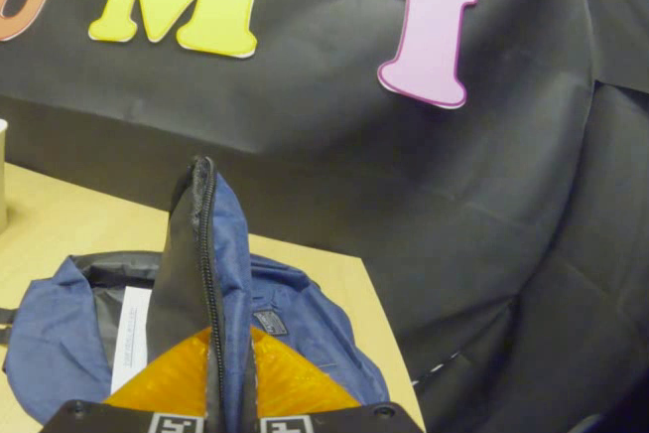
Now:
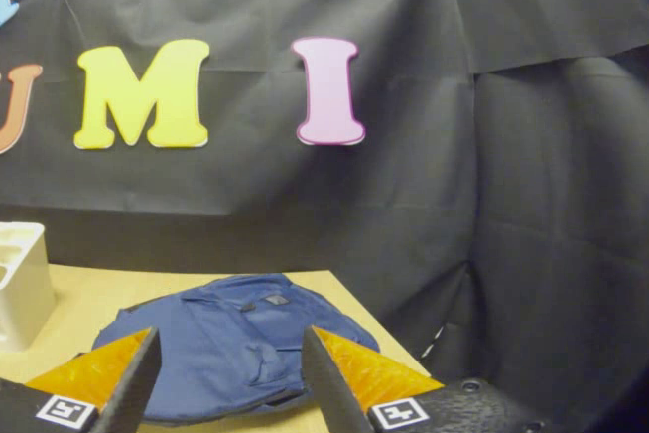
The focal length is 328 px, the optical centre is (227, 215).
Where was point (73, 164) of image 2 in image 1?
[82, 57]
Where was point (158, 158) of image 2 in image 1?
[184, 63]
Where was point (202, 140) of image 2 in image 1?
[247, 51]
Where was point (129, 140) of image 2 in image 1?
[153, 36]
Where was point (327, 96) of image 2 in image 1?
[428, 40]
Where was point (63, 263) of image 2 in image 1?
[40, 171]
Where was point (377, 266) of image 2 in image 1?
[417, 270]
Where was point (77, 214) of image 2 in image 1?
[71, 116]
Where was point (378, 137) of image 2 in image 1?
[475, 112]
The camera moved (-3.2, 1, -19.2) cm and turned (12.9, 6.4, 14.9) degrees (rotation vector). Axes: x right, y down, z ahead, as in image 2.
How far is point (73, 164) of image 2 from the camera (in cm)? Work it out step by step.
In image 1: (82, 57)
Lens distortion: too large to triangulate
Estimated depth ≈ 75.9 cm
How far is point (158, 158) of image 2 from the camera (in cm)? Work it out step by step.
In image 1: (184, 63)
Lens distortion: too large to triangulate
Estimated depth ≈ 75.0 cm
